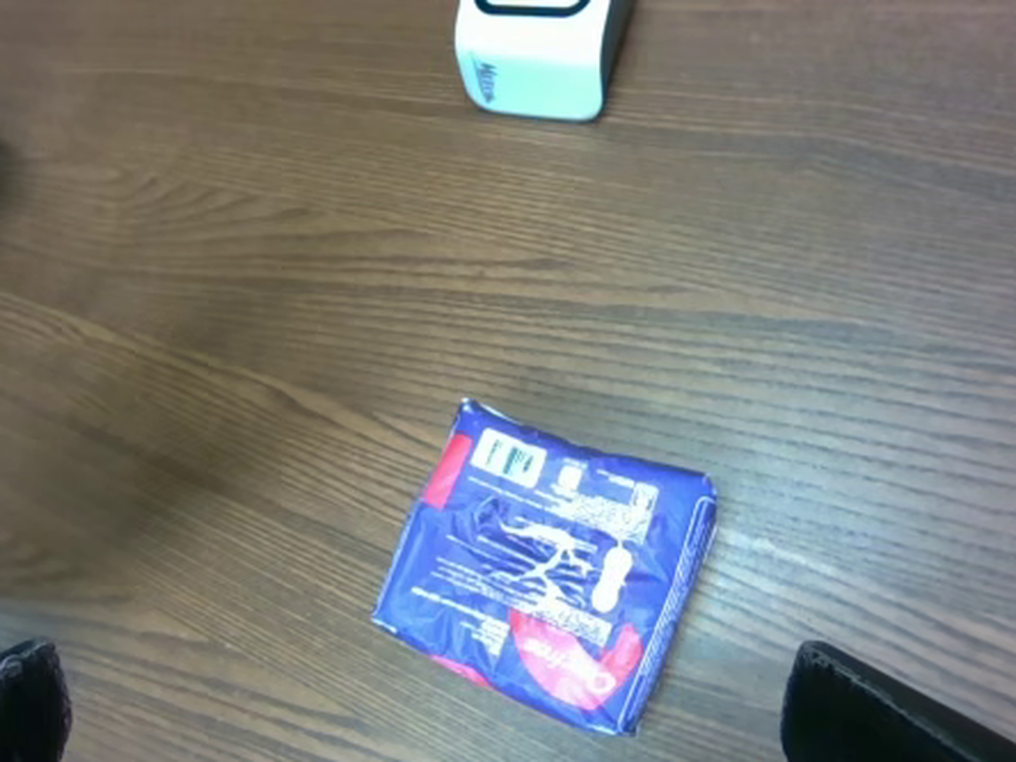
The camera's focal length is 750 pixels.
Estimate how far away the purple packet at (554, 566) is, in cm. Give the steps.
Actual size ≈ 12.8 cm
Edges: (413, 511), (677, 615)
Apparent size = √((677 - 413)² + (615 - 511)²) = 284 px
Depth = focal length × actual size / apparent size = 750 × 12.8 / 284 = 33.8 cm
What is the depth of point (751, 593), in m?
0.356
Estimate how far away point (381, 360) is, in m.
0.460
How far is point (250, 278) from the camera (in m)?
0.514
